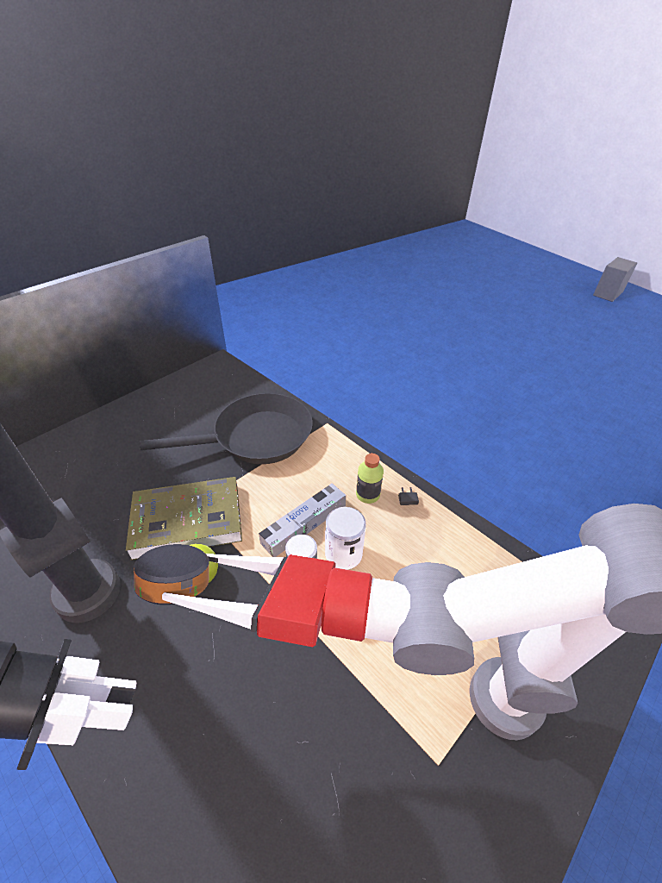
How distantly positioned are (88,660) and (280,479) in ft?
2.202

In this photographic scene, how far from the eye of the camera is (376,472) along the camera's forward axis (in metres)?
0.933

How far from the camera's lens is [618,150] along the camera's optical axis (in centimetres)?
311.8

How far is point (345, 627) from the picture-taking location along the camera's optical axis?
479 mm

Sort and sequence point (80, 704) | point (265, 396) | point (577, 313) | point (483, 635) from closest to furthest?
point (80, 704), point (483, 635), point (265, 396), point (577, 313)

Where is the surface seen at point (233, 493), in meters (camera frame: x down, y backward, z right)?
(0.111, -0.958, -0.209)

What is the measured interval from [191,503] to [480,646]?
2.015 feet

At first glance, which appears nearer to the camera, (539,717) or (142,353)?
(539,717)

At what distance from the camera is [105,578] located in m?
0.816

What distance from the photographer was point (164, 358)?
1.282 m

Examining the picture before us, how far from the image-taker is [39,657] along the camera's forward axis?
350 mm

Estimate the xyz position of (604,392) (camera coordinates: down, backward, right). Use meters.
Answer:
(-0.260, -2.401, 1.462)

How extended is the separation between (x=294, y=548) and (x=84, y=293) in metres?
0.782

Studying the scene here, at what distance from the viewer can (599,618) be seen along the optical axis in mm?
454

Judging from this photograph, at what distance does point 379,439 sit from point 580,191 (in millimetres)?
2836

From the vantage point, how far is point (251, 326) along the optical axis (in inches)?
111.18

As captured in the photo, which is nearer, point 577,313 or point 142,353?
point 142,353
